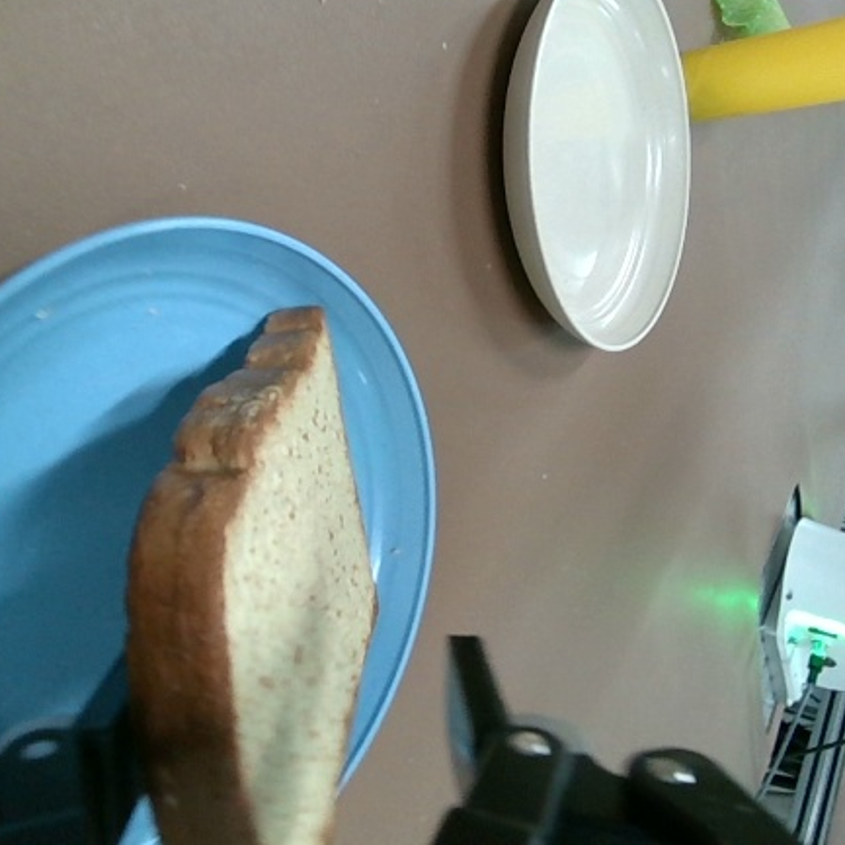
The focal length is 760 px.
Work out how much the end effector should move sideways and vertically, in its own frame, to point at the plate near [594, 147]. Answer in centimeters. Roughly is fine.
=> Move the gripper 14 centimeters to the right and 17 centimeters up.
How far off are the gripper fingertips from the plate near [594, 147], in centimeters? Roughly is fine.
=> About 34 centimeters straight-line.
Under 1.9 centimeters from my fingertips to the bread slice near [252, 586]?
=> No
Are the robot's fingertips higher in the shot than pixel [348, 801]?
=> Yes.
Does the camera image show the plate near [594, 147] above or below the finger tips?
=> In the camera image, the plate near [594, 147] is above the finger tips.
